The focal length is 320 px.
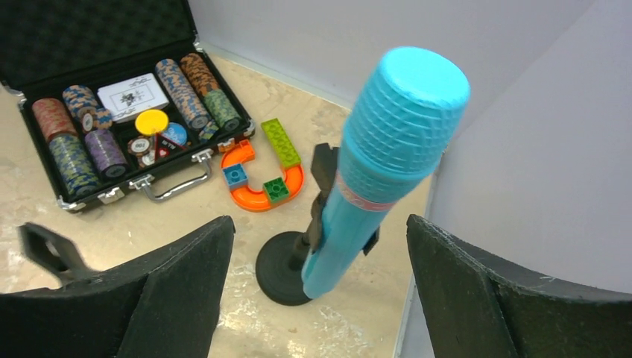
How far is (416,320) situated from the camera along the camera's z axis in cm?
49.0

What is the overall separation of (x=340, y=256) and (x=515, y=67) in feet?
1.531

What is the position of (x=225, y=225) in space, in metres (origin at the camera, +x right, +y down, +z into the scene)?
(-0.042, 0.018, 0.139)

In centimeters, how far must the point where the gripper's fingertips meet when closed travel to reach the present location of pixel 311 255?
9.4

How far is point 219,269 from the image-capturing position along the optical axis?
0.128 m

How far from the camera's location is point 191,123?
53.0 centimetres

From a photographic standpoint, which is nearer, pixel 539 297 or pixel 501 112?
pixel 539 297

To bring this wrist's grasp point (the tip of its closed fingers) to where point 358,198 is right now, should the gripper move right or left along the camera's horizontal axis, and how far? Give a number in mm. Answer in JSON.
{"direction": "right", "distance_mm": 19}

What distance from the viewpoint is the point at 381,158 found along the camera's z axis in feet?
0.430

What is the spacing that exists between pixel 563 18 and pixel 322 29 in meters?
0.353

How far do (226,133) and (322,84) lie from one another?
239 mm

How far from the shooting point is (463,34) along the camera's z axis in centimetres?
48.6

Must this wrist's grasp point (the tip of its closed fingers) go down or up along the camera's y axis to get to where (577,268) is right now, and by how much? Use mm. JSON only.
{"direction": "down", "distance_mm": 44}

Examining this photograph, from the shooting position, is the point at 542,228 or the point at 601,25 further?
the point at 601,25

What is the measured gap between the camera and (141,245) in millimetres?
466

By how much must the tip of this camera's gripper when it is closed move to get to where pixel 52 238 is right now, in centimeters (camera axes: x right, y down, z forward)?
(-16.0, 0.7, 4.3)

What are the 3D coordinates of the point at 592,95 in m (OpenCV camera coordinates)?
(0.280, -0.091, 0.330)

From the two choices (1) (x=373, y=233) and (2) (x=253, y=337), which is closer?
(1) (x=373, y=233)

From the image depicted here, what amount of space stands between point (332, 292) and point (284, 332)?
90 mm

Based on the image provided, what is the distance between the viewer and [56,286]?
1.390 feet

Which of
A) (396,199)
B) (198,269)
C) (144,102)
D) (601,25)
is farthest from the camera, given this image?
(144,102)

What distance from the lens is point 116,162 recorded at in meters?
0.464

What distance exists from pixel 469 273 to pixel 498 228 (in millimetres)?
346

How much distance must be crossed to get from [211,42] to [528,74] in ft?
1.908

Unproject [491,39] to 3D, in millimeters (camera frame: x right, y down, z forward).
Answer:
(253, -215, 478)

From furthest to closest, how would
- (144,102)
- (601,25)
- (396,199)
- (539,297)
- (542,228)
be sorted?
1. (144,102)
2. (601,25)
3. (542,228)
4. (396,199)
5. (539,297)

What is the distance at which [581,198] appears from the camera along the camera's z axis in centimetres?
29.0
